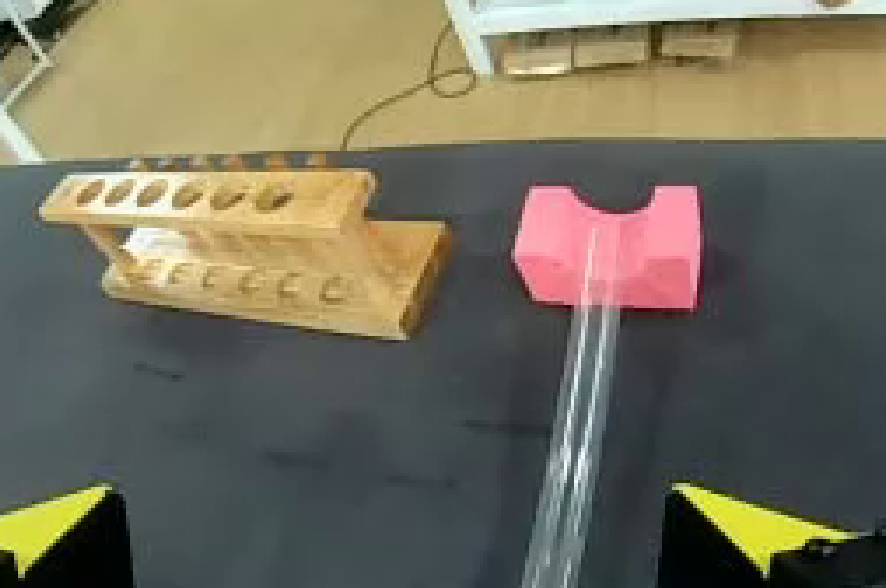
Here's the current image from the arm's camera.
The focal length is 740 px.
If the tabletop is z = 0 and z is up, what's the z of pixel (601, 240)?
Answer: 1.0 inches
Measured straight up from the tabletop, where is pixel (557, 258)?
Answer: 1.3 inches
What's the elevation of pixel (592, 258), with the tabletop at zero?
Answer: 1.0 inches
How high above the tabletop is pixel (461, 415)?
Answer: 0.0 inches
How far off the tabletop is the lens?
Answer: 11.1 inches
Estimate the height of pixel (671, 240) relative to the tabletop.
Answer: 1.5 inches
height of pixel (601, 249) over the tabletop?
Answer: 1.0 inches
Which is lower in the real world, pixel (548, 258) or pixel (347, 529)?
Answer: pixel (347, 529)
